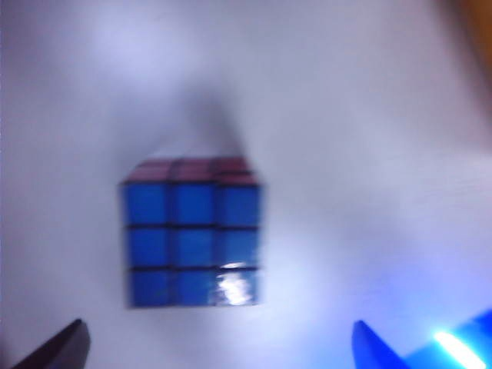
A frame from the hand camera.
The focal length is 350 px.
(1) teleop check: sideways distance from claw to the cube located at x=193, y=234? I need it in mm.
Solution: left: 17 millimetres
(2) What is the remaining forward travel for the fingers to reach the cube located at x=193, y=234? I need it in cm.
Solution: 5.5 centimetres
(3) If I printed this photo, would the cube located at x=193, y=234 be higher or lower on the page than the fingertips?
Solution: higher
